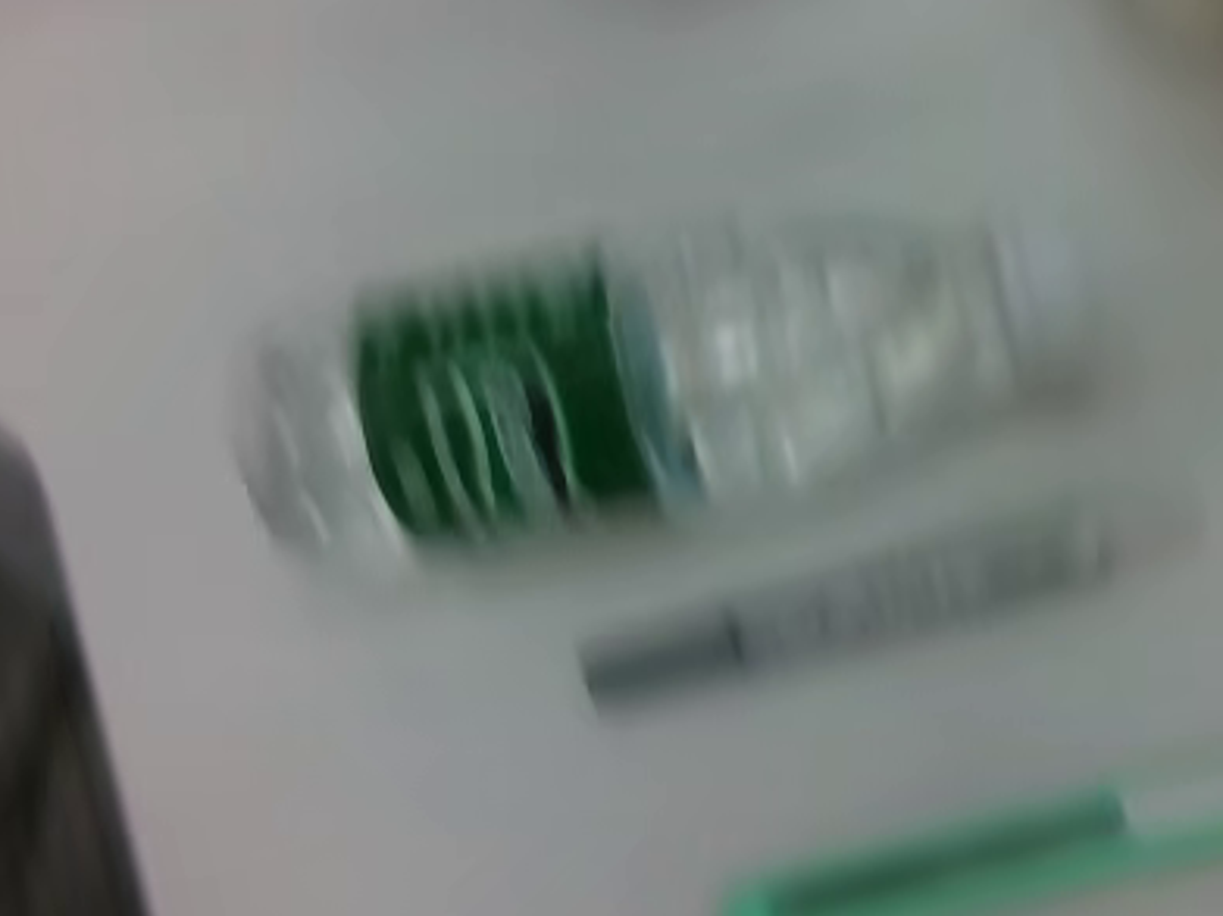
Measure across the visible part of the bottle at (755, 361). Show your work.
Physical size ≈ 18.6 cm
Edge pixels: (239, 444), (1083, 309)
Size in the image = √((1083 − 239)² + (444 − 309)²) = 855 px
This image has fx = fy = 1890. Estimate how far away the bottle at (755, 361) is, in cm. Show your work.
Distance from the camera = focal length × physical size ÷ size in the image = 1890 × 18.6 ÷ 855 = 41.1 cm
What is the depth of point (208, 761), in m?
0.40
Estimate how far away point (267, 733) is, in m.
0.40
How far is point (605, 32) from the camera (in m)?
0.53
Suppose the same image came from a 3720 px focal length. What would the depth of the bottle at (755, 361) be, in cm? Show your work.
Distance from the camera = focal length × physical size ÷ size in the image = 3720 × 18.6 ÷ 855 = 80.9 cm
